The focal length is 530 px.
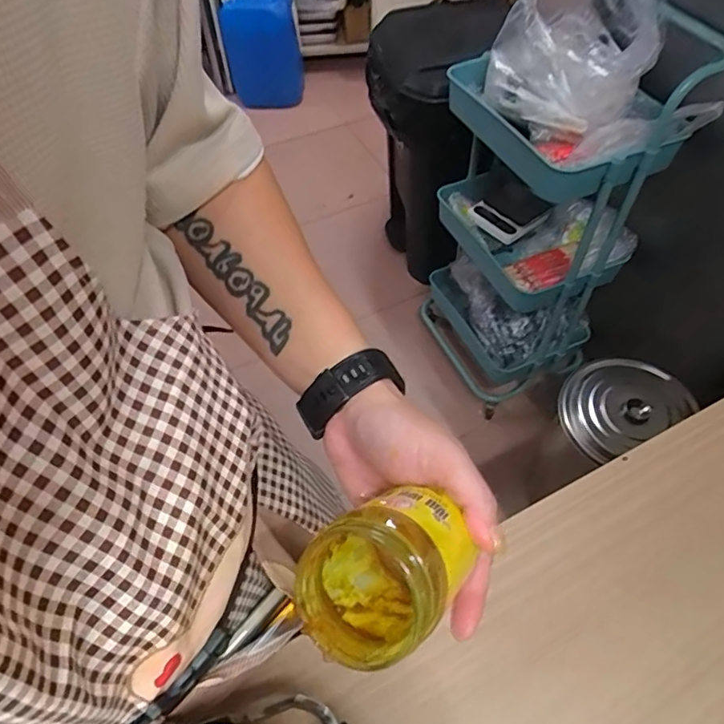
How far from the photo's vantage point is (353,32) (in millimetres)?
2450

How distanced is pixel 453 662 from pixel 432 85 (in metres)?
1.211

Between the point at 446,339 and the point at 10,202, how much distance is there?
1.422 m

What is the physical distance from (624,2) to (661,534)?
1.014 meters

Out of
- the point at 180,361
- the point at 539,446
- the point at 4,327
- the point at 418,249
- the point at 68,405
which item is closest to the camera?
the point at 4,327

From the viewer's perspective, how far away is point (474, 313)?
4.504 feet

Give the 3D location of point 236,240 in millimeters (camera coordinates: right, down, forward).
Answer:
(-80, -77, 342)

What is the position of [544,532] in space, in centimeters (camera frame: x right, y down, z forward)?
(15.8, 14.7, 45.2)

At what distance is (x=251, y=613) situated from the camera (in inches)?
14.85

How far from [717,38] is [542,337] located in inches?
27.13

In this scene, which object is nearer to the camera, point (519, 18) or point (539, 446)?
point (519, 18)

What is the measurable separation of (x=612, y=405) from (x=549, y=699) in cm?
73.0

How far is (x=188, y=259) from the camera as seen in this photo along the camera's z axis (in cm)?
35.6

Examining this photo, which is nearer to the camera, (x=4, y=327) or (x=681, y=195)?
(x=4, y=327)

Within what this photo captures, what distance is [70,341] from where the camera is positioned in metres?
0.209

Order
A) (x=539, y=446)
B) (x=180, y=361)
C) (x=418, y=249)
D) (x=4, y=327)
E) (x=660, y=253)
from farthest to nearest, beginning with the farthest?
(x=418, y=249) → (x=539, y=446) → (x=660, y=253) → (x=180, y=361) → (x=4, y=327)

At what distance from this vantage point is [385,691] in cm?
38.8

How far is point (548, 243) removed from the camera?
1.230 meters

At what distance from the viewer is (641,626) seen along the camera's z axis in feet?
1.338

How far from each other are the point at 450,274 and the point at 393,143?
1.576ft

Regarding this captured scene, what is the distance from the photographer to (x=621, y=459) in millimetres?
489

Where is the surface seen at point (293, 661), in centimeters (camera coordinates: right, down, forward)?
(-5.1, 22.4, 39.6)

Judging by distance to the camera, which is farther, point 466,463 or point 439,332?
point 439,332
